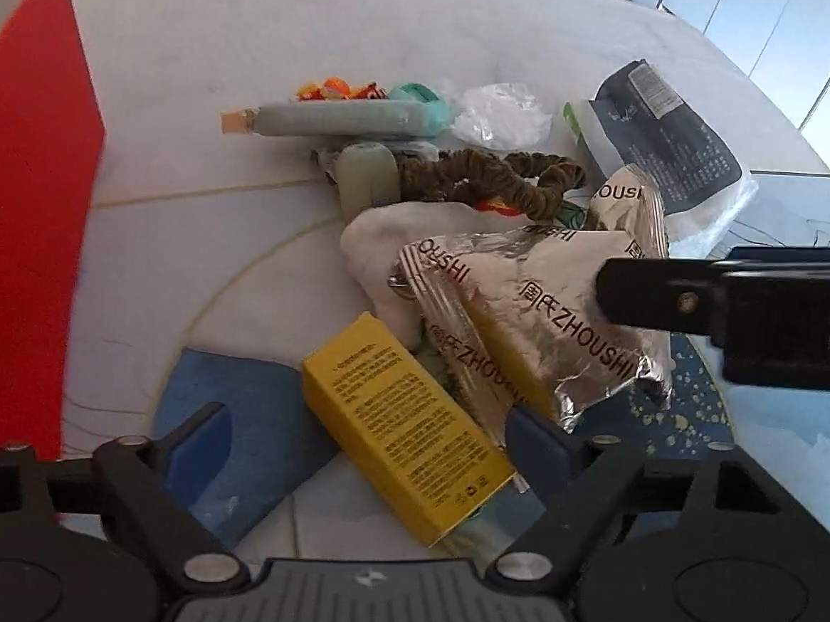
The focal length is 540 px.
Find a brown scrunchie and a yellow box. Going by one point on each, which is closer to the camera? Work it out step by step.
Brown scrunchie: pixel (467, 176), depth ≈ 19.7 cm
Yellow box: pixel (392, 418), depth ≈ 15.8 cm
Depths: 15.8 < 19.7
Closer to the camera: yellow box
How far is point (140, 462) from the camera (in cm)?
9.0
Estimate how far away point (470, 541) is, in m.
0.167
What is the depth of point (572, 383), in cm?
16.3
